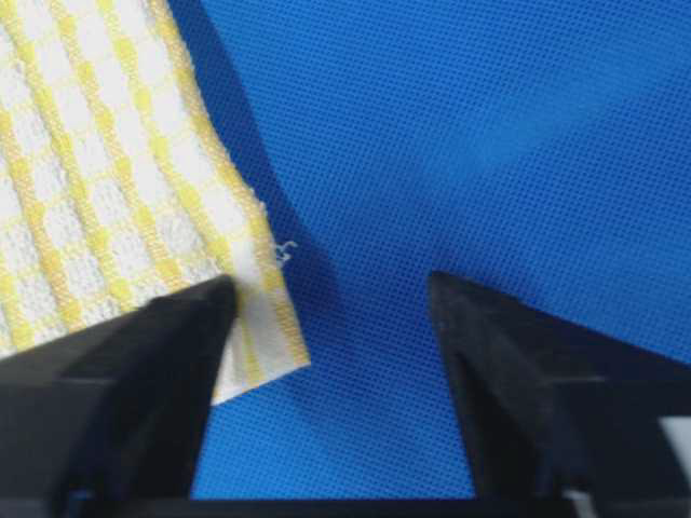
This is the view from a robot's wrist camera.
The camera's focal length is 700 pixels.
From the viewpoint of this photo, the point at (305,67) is 17.9 cm away.
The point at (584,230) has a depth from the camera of 16.6 cm.
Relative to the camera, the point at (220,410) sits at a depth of 18.0 cm.
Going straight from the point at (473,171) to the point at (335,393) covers 6.5 cm.
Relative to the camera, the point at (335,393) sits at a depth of 17.5 cm.
